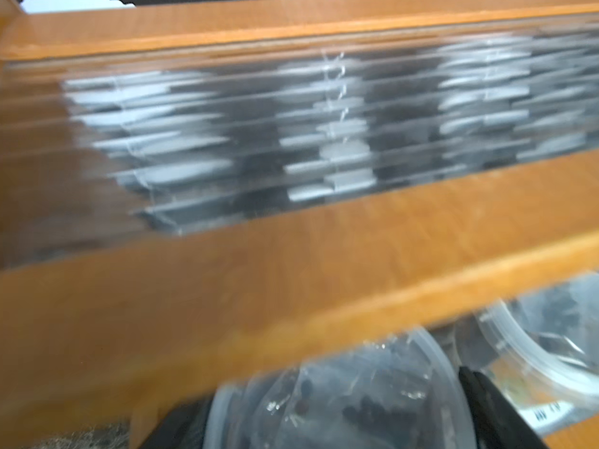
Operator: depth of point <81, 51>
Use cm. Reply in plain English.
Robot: The depth of point <81, 51> is 9.4 cm.
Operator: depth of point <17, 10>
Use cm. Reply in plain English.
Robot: The depth of point <17, 10> is 10.4 cm.
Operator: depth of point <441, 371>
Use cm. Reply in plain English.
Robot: The depth of point <441, 371> is 8.5 cm.
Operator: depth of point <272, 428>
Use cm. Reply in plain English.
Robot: The depth of point <272, 428> is 8.9 cm.
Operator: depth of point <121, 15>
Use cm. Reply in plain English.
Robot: The depth of point <121, 15> is 10.1 cm.
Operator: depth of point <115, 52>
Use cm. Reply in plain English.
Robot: The depth of point <115, 52> is 9.4 cm.
